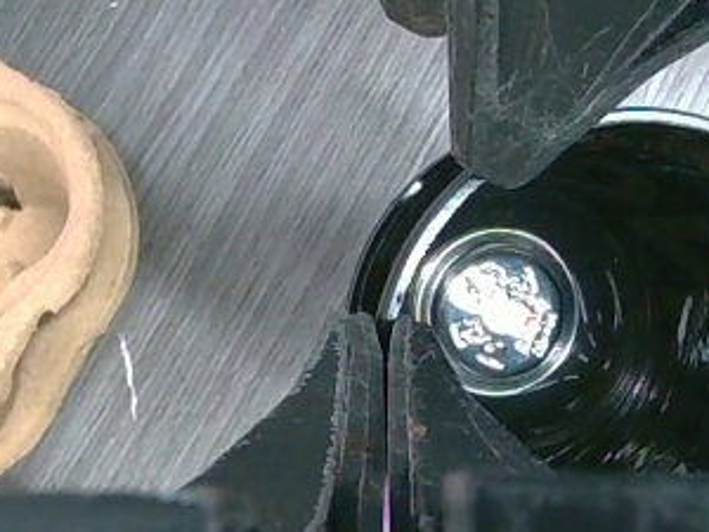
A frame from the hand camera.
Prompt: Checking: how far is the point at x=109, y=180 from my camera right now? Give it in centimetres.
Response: 21.9 centimetres

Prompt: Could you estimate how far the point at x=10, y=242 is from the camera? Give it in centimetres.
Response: 25.4 centimetres

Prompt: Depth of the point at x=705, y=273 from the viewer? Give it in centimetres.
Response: 18.5 centimetres

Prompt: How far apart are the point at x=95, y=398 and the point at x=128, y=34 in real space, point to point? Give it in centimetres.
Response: 11.1 centimetres

